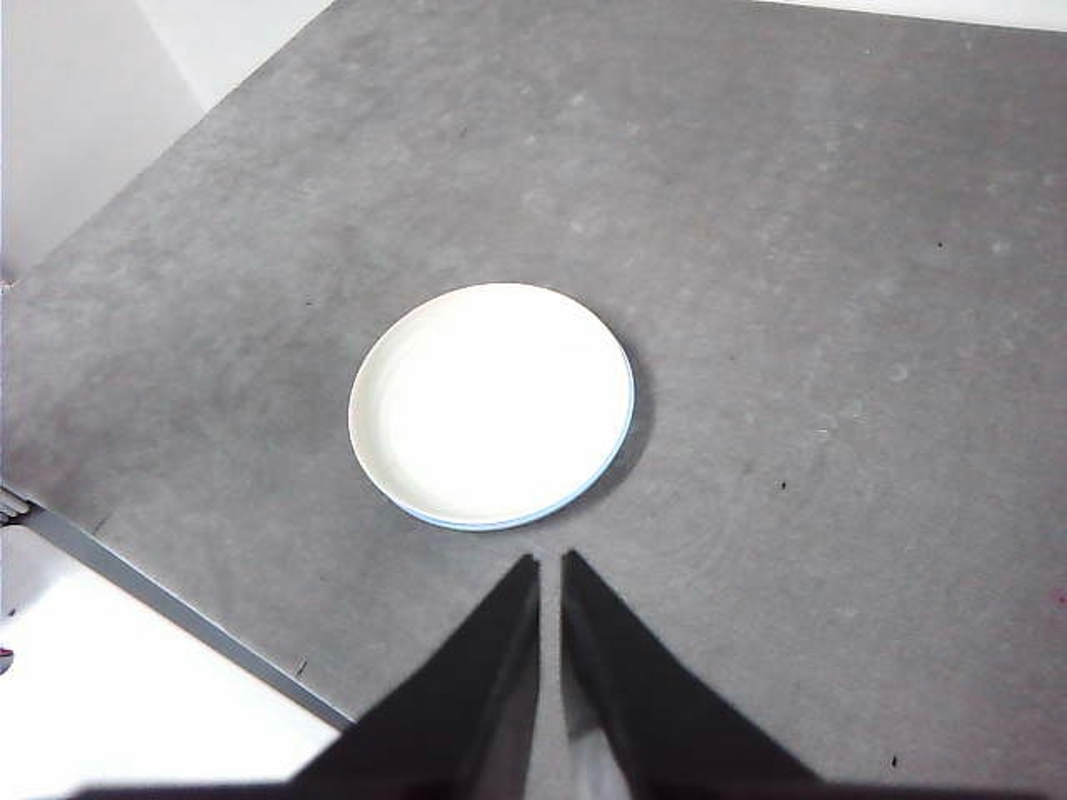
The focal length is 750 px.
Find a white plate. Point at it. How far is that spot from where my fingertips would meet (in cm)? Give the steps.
Where the fingertips would meet: at (552, 578), depth ≈ 12.3 cm
White plate: at (490, 407), depth ≈ 55.1 cm
Ahead = object depth - fingertip depth = 55.1 - 12.3 = 42.8 cm
Right of the fingertips ≈ -4.2 cm
Down from the fingertips ≈ -2.2 cm
Straight-line distance = sqrt(ahead^2 + right^2 + down^2) = sqrt(42.8^2 + (-4.2)^2 + (-2.2)^2) = 43.1 cm
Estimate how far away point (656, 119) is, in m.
0.716
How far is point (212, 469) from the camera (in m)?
0.585
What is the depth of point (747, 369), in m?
0.538
